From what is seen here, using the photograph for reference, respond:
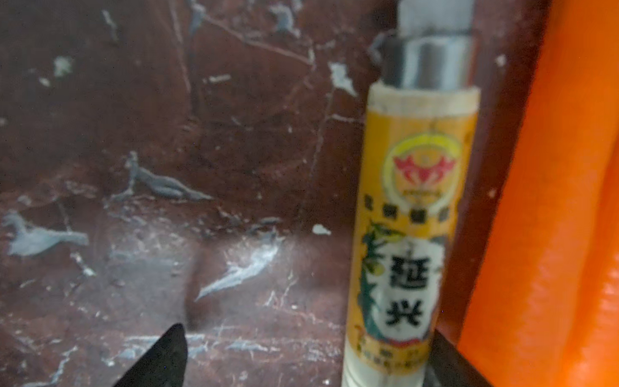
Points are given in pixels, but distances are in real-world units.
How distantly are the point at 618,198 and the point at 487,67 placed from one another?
0.139ft

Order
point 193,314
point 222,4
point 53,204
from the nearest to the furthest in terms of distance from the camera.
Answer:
point 222,4, point 53,204, point 193,314

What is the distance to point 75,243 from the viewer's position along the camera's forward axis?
0.09 metres

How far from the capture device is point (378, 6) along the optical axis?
0.06 metres

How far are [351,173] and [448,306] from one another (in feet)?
0.19

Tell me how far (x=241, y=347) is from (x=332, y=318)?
3.6 cm

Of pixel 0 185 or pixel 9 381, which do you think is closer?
pixel 0 185

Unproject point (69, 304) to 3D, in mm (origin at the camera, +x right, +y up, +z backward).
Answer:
(-82, -35, -96)

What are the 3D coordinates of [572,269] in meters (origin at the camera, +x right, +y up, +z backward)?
(0.065, -0.017, -0.074)

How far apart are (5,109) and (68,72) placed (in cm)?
2.0

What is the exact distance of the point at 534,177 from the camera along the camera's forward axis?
0.07 m

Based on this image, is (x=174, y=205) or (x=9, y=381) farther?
(x=9, y=381)

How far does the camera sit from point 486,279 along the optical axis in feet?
0.27

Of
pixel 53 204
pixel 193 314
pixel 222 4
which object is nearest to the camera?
pixel 222 4

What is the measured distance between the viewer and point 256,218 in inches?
3.27

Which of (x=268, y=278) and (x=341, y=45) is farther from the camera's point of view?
(x=268, y=278)

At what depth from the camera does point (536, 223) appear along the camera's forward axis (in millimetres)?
70

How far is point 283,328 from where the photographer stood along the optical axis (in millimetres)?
104

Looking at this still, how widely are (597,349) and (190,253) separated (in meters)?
0.12

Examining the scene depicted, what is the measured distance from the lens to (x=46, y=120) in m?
0.07

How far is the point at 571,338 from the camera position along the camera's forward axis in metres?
0.09

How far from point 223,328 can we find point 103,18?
0.304 feet

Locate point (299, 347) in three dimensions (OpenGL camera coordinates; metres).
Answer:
(-0.004, -0.052, -0.108)
